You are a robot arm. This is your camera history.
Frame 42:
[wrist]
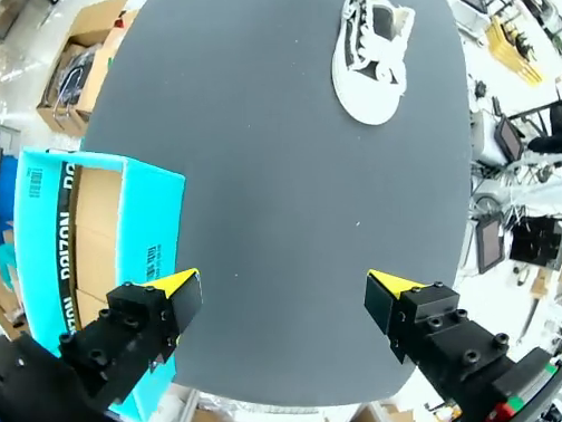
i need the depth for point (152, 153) Roughly 11.8 inches.
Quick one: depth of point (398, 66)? Roughly 9.3 inches.
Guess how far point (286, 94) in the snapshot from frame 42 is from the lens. Roughly 11.9 inches.
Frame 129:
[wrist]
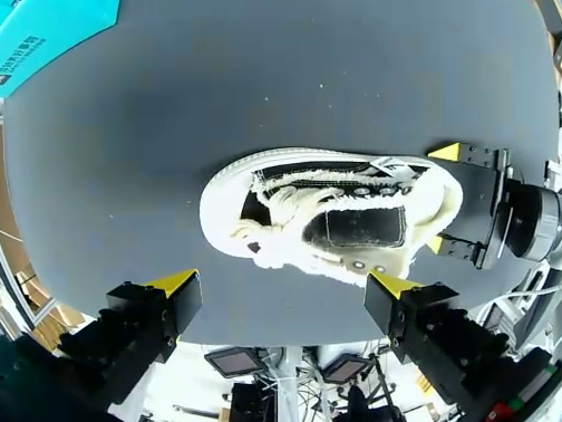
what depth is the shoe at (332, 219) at Roughly 6.8 inches.
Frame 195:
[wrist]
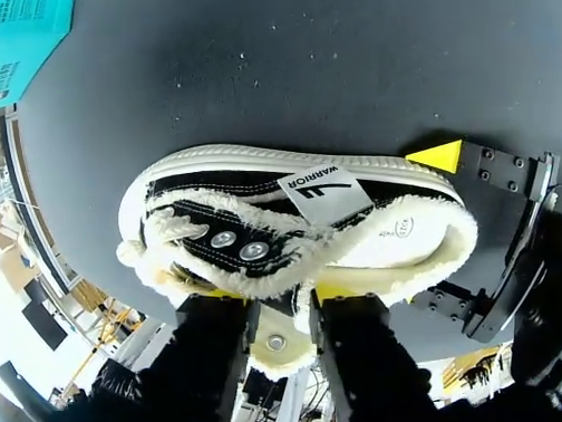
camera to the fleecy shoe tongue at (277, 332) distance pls Roughly 4.5 inches.
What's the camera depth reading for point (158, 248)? Roughly 4.4 inches.
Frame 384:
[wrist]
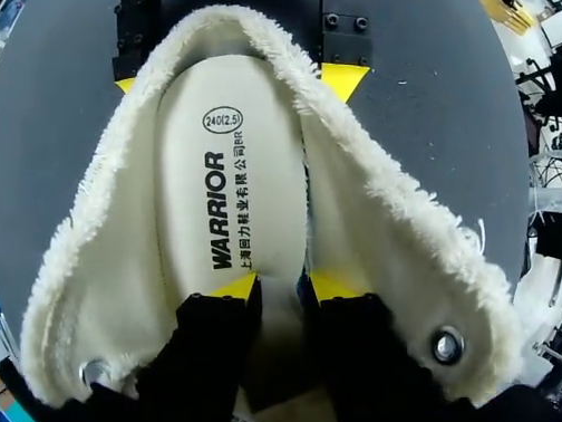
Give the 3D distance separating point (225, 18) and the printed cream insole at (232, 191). Roughly 2.7 inches.
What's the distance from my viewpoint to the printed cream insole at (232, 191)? Roughly 3.6 inches.
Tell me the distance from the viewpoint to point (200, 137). Roughly 3.5 inches.
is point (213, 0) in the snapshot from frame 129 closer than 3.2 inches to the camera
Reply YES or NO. NO.
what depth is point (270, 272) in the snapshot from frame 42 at Roughly 12.4 inches.
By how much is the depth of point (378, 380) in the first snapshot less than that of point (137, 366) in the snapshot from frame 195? 34.5 inches.
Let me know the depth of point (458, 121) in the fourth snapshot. Roughly 4.5 inches.
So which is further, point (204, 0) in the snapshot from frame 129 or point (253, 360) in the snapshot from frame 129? Point (253, 360) in the snapshot from frame 129.
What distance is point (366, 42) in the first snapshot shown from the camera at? Roughly 9.1 inches.
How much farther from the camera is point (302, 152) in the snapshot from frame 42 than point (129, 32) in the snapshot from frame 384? 9.3 inches.
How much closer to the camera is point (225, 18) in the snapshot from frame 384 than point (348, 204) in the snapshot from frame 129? 3.3 inches.
